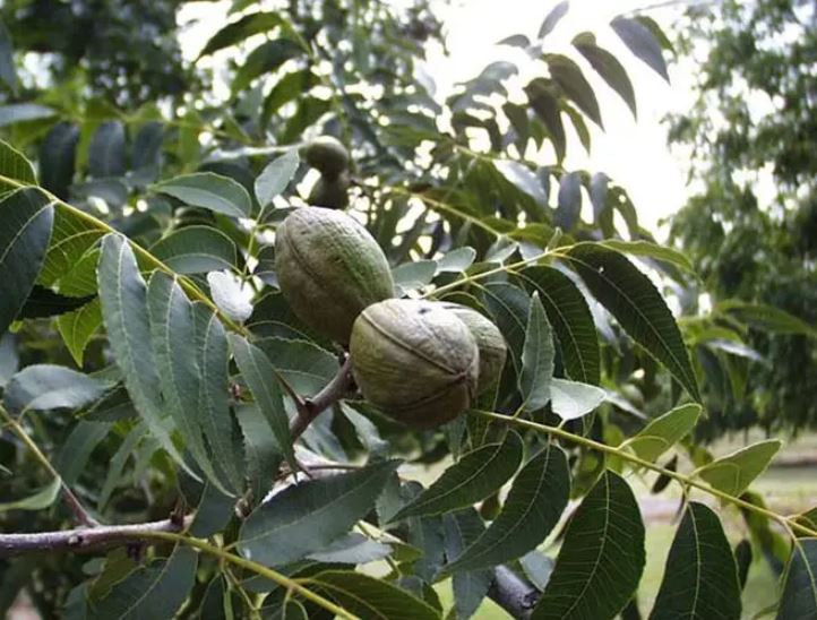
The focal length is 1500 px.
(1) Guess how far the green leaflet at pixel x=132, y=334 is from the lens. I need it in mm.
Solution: Around 587 millimetres.
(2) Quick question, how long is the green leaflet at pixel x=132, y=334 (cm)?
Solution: My estimate is 9.5 centimetres.
